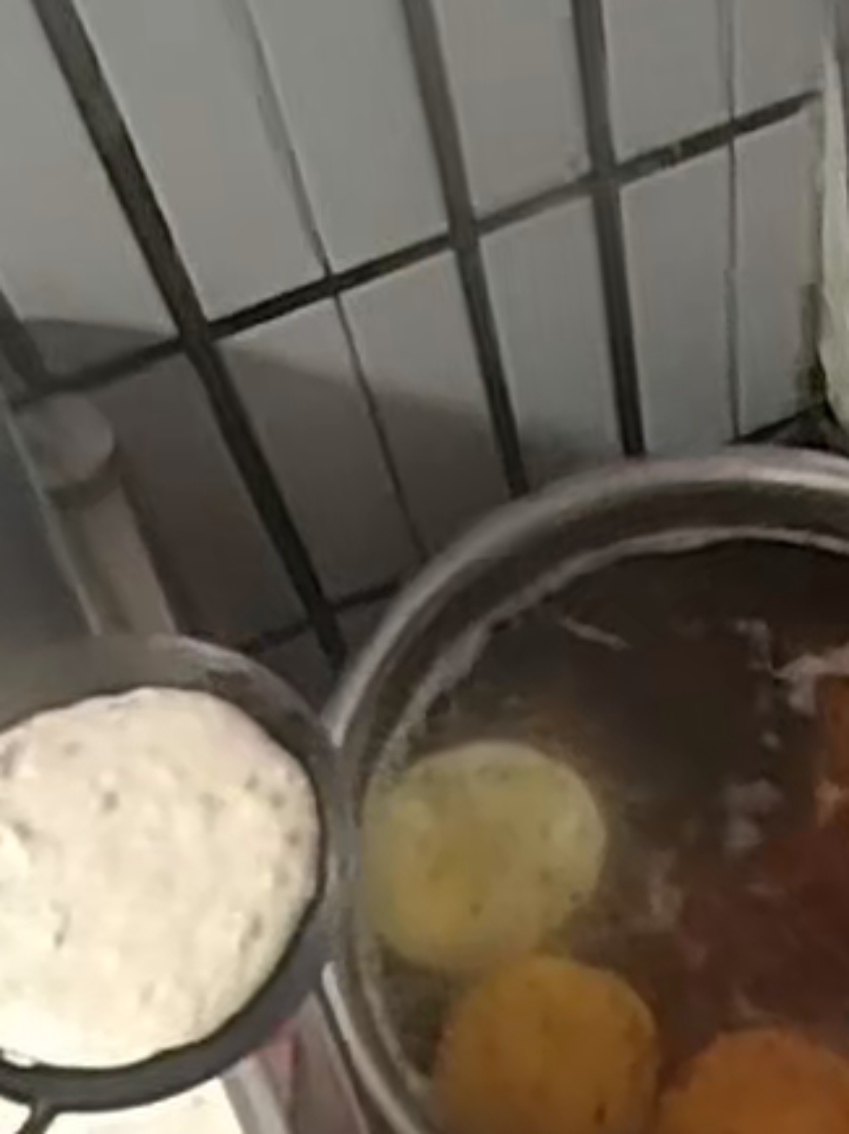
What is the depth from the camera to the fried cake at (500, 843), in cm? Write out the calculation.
Edges: (363, 857), (605, 857)
Physical size across the line of sight ≈ 9.8 cm
Apparent size = 605 − 363 = 242 px
Focal length ≈ 1940 px
Distance from the camera = focal length × physical size ÷ apparent size = 1940 × 9.8 ÷ 242 = 78.6 cm
